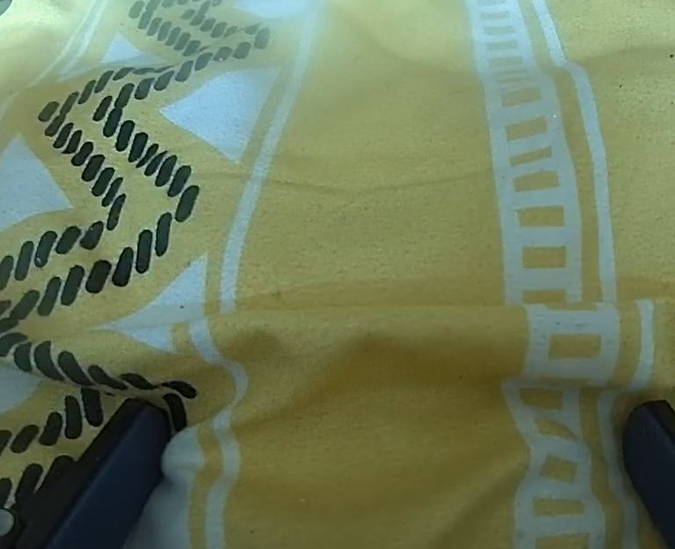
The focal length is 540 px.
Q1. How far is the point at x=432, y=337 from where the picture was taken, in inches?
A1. approximately 3.7 inches

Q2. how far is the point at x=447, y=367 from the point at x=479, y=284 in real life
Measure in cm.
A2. approximately 1.8 centimeters

